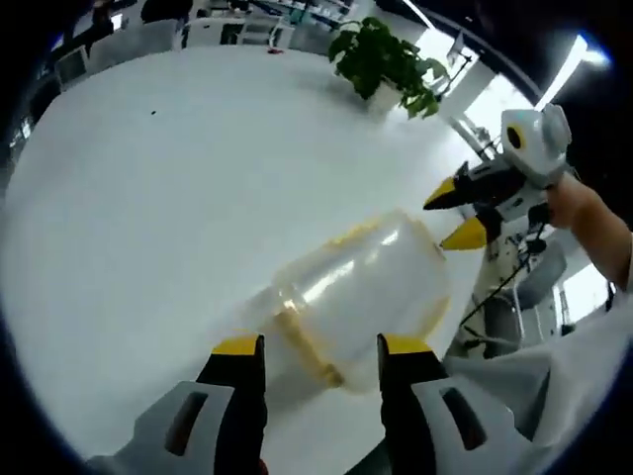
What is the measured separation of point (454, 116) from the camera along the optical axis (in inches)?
138.08

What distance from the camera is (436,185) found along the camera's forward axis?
18.56 inches

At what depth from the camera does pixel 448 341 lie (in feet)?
0.83

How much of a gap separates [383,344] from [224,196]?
0.22 meters

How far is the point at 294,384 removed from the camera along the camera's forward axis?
6.23 inches

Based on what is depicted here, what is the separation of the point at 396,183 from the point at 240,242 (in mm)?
308

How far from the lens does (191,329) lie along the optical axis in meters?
0.15

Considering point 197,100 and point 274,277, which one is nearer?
point 274,277

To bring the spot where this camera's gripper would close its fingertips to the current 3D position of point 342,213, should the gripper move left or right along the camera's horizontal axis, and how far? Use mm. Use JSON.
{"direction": "right", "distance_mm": 31}

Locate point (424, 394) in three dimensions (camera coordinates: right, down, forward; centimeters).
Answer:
(3.5, 5.2, 5.0)

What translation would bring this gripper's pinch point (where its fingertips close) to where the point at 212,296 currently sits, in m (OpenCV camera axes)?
(-0.097, 0.002, 0.044)

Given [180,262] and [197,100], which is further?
[197,100]

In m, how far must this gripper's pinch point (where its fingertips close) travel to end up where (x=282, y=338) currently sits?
0.07

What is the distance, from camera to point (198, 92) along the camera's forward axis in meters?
0.30

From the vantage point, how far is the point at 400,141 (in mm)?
512

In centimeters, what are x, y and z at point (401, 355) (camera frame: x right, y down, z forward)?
(3.6, 5.3, 8.0)

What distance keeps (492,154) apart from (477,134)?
849 mm

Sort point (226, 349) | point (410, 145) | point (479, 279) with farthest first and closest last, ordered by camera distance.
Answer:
point (479, 279) → point (410, 145) → point (226, 349)

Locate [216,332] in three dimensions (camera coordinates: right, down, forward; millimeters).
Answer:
(-92, 83, 154)

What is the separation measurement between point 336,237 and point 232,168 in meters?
0.16

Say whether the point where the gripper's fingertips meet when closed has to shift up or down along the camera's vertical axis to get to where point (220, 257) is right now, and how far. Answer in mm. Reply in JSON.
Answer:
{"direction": "up", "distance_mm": 32}

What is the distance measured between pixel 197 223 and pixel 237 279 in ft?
0.25

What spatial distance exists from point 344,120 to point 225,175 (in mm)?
332

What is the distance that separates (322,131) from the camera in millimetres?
368

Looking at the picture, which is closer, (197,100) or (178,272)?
(178,272)

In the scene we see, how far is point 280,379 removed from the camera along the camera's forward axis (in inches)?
6.15

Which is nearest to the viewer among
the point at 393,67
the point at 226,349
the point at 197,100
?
the point at 226,349
